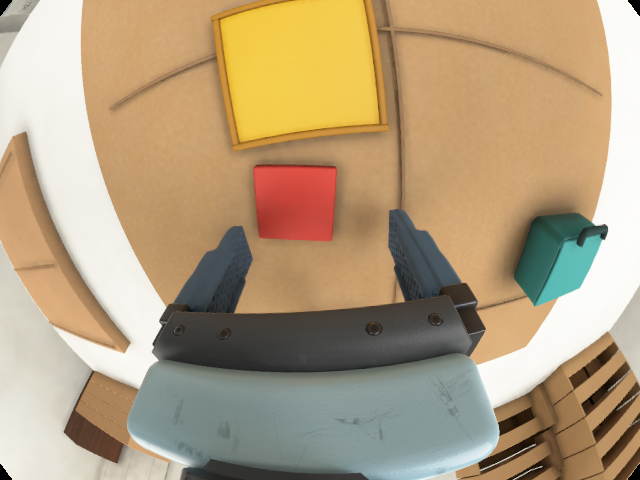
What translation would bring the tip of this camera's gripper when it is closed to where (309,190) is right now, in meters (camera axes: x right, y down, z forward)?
(-0.005, -0.030, -0.002)

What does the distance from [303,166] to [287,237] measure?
5.3 centimetres

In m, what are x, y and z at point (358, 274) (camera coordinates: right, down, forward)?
(0.033, 0.029, 0.197)

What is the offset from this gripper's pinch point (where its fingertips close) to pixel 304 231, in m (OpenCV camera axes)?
(-0.009, -0.003, 0.014)

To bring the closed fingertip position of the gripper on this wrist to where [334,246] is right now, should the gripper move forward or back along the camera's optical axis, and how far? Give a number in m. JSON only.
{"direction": "forward", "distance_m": 0.029}

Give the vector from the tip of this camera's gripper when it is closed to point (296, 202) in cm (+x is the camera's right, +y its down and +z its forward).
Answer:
(-1.3, -2.2, 0.3)

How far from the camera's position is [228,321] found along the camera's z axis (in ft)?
0.217

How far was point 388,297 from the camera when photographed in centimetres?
21.1

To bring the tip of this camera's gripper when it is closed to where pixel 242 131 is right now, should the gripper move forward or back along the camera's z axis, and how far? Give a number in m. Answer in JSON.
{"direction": "back", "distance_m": 0.022}

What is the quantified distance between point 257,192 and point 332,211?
0.053 meters

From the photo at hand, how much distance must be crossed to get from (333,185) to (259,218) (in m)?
0.057

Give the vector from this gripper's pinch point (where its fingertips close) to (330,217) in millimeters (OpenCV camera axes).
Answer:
(10, -13, 8)

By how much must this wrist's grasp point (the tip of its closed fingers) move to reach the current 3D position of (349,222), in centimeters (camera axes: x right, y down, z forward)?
(2.4, -1.0, 1.8)

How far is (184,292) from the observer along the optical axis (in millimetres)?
95

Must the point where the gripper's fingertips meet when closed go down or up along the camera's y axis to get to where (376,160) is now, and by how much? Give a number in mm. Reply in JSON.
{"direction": "up", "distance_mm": 50}

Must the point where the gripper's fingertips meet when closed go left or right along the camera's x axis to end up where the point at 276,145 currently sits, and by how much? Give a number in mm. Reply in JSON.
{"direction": "left", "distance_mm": 26}

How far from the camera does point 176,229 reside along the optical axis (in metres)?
0.178

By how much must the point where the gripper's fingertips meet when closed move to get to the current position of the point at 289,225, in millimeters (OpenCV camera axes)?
(-19, -8, 12)

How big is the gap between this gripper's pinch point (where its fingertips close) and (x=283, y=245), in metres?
0.041

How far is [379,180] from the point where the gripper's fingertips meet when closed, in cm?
5.8
